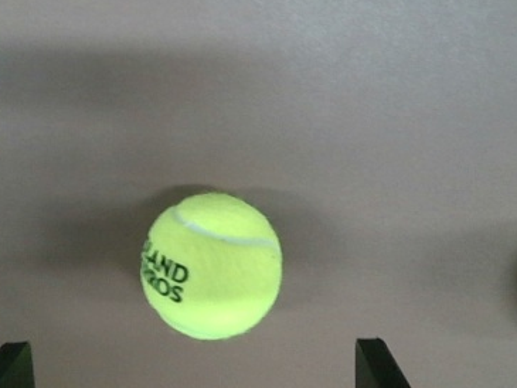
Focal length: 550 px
For my lab report, what is the width of the yellow-green tennis ball seen at [211, 265]? [centimetres] Tell me briefly.

The real width of the yellow-green tennis ball seen at [211, 265] is roughly 6.4 centimeters.

What's the depth of the yellow-green tennis ball seen at [211, 265] in this frame? [centimetres] Tell me briefly.

The camera sees the yellow-green tennis ball seen at [211, 265] at a depth of 23.4 centimeters.

